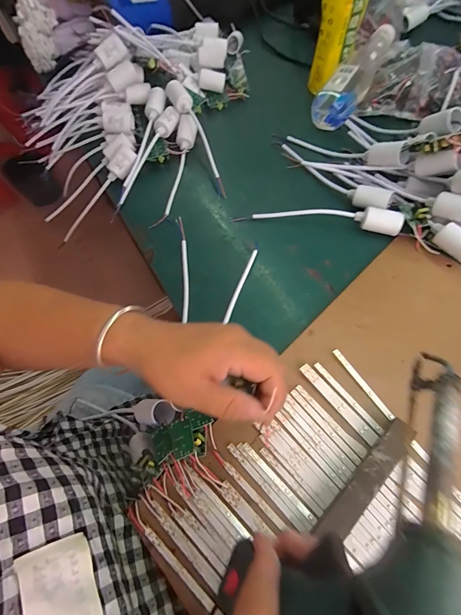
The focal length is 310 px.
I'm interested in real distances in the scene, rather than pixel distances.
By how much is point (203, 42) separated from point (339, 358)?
546 mm

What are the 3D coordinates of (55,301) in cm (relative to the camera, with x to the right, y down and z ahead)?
(-15.4, -0.6, 26.3)

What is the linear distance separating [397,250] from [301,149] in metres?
0.22

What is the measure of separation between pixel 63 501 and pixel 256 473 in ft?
0.51

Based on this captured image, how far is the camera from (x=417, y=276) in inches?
14.24

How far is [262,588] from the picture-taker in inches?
6.67

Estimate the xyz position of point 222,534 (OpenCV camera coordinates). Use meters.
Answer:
(-0.007, 0.188, 0.258)

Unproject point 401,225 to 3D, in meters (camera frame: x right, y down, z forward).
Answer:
(0.206, -0.100, 0.376)

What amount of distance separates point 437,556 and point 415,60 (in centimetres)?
61.0

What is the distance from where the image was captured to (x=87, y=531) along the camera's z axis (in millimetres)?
207

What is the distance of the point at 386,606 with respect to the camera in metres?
0.13

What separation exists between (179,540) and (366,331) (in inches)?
10.47

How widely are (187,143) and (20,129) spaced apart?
0.28 m

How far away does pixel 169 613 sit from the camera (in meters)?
0.25

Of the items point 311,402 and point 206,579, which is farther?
point 311,402

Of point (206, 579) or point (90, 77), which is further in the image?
point (90, 77)

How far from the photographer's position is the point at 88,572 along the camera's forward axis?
0.19 metres

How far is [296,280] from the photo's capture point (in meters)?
0.37

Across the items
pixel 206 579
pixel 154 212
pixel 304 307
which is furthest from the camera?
pixel 154 212

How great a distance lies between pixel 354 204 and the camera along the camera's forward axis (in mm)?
407

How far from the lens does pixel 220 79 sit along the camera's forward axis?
0.52m

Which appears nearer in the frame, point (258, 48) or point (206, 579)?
point (206, 579)

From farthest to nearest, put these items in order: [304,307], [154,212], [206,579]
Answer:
[154,212]
[304,307]
[206,579]
